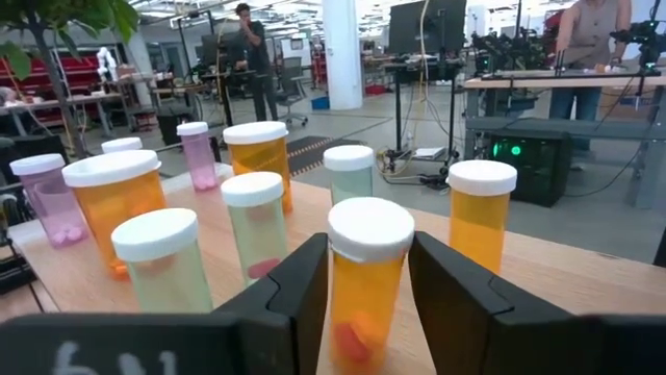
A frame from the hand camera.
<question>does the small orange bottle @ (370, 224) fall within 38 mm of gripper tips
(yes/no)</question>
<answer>Yes.</answer>
